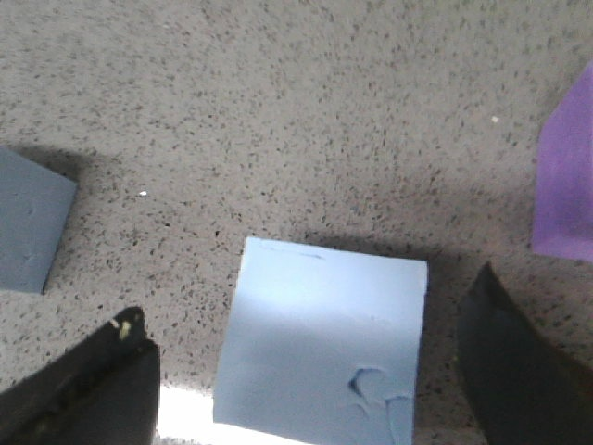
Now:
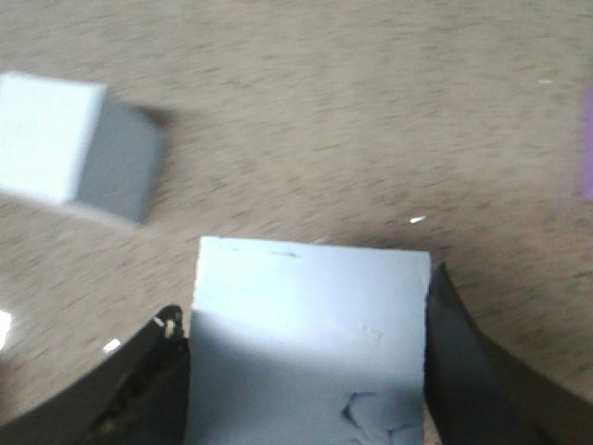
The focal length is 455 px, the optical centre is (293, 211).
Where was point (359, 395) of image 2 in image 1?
moved
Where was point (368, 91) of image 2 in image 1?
[305, 131]
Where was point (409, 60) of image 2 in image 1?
[350, 97]
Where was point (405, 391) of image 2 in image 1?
moved
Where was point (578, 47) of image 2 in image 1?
[535, 81]
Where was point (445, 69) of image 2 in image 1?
[389, 107]
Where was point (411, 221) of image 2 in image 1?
hidden
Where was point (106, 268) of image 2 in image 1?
[3, 339]
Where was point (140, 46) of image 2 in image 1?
[59, 84]
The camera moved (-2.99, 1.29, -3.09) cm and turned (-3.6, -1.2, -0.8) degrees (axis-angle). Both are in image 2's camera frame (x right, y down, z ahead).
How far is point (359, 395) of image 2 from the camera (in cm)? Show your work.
Same point in image 1: it moved, so can't triangulate
Estimated depth ≈ 10.8 cm
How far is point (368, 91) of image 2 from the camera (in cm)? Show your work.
Same point in image 1: (305, 131)
Lens distortion: small
Without the rotation = (305, 131) rotated by (3.6, 1.2, 0.8) degrees = (316, 101)
Parallax in x = 316 - 368 = -52 px
Pixels from centre = 316 - 293 = 23 px
Depth = (focal length · move right - pixels from centre · move ahead) / parallax = (455 · (-2.99) - 23 · (-3.09)) / (-52) = (-1360.45 - (-71.07)) / (-52) = -1289.38 / (-52) = 24.8 cm
